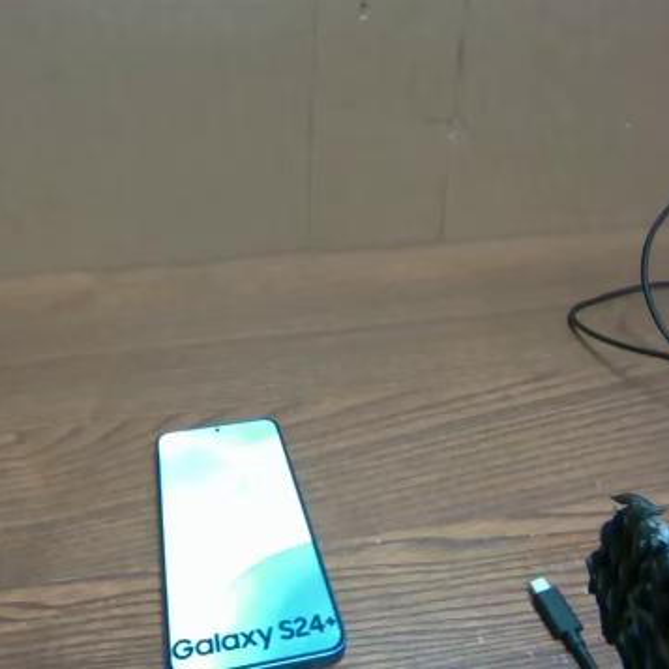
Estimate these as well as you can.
Comparing the phone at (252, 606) with the small black connector, the fingertips are nearer to the phone.
